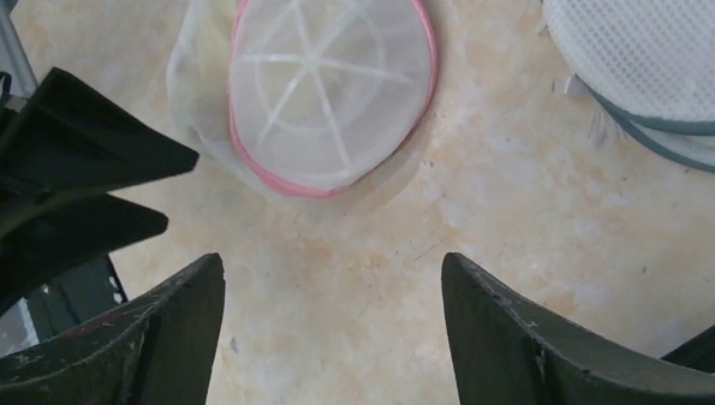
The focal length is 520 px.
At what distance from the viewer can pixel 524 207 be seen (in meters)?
0.301

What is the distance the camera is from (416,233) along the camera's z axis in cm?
33.1

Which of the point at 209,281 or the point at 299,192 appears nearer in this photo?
the point at 209,281

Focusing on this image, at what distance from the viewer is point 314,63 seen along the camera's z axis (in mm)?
328

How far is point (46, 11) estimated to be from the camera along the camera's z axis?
604 mm

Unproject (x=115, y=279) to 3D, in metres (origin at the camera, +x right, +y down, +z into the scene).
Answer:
(-0.218, 0.069, 0.464)

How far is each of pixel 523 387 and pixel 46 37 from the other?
680 mm

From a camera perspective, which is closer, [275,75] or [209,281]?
[209,281]

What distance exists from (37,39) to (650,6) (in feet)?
2.098

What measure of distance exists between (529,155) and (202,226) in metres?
0.260

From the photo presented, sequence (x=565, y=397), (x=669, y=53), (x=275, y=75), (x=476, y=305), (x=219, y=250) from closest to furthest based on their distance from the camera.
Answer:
1. (x=565, y=397)
2. (x=476, y=305)
3. (x=669, y=53)
4. (x=275, y=75)
5. (x=219, y=250)

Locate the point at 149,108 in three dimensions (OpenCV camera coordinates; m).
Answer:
(-0.195, -0.088, 0.480)

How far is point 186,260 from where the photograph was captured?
0.425 metres

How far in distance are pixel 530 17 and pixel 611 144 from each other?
93 millimetres

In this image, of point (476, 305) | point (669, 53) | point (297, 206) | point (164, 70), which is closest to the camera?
point (476, 305)

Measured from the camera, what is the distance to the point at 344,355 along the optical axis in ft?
1.122

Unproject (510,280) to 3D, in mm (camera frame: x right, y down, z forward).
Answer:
(87, 44, 299)

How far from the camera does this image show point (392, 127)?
327 mm

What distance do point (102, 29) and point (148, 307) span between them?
538 millimetres

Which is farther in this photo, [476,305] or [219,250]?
[219,250]

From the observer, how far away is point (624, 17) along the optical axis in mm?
261

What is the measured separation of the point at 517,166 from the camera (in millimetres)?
306

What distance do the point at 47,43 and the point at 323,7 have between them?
431mm
